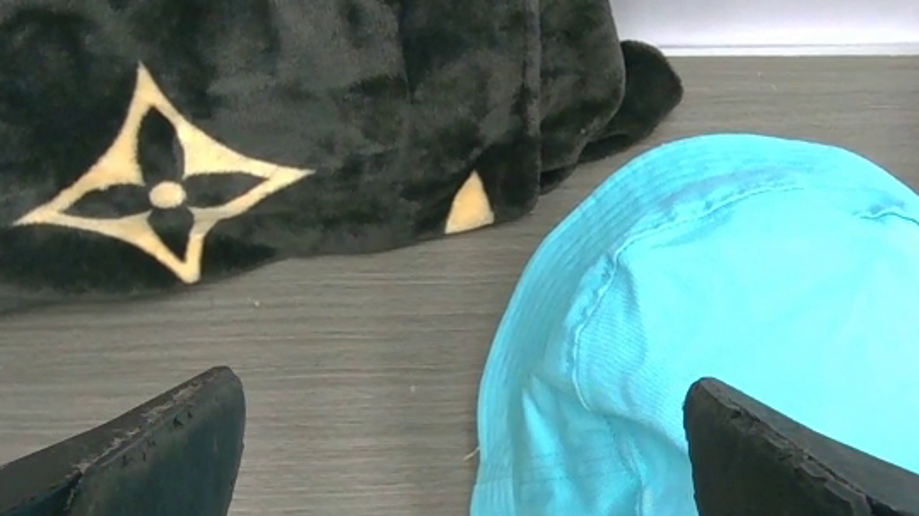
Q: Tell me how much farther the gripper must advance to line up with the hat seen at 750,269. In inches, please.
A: Roughly 3 inches ahead of the tips.
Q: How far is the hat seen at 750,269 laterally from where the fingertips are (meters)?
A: My estimate is 0.09 meters right.
